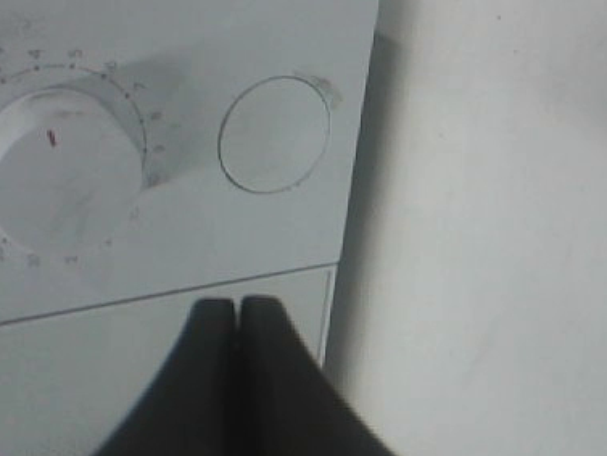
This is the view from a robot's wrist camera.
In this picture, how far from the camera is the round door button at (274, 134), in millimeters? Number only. 224
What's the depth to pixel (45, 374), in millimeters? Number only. 225
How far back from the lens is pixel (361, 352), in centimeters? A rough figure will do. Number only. 29
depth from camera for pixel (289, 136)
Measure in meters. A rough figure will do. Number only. 0.23
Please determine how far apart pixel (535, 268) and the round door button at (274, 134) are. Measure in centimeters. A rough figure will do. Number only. 8
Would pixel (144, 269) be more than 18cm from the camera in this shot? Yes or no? Yes.
